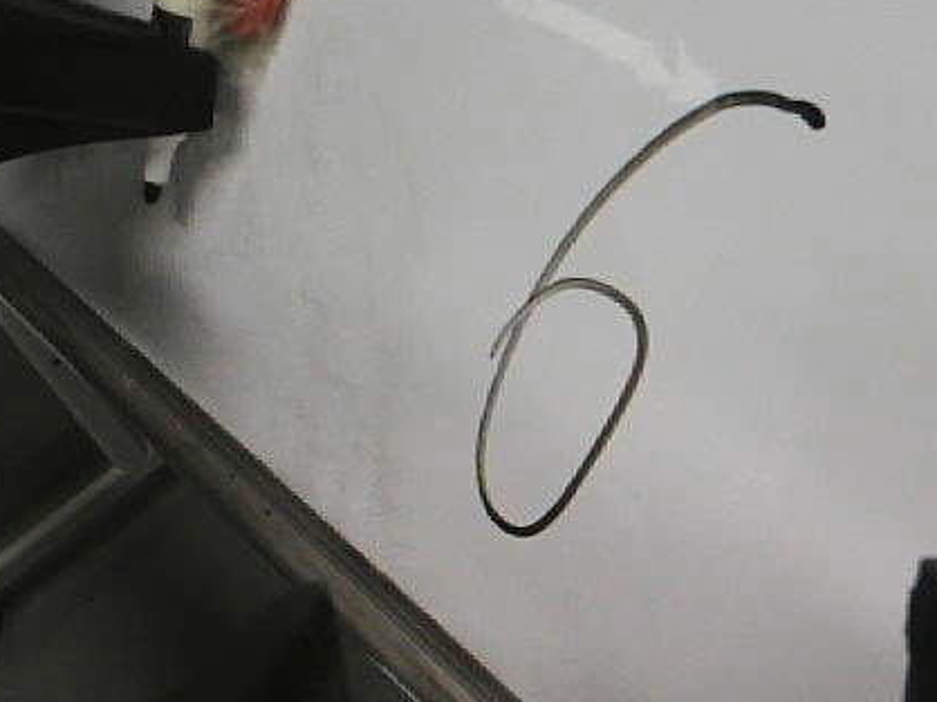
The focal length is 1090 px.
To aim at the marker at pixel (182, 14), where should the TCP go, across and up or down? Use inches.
Move 4.7 inches left and 2.0 inches up to align with the marker at pixel (182, 14).
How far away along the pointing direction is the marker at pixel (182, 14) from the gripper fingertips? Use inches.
Roughly 8.8 inches.
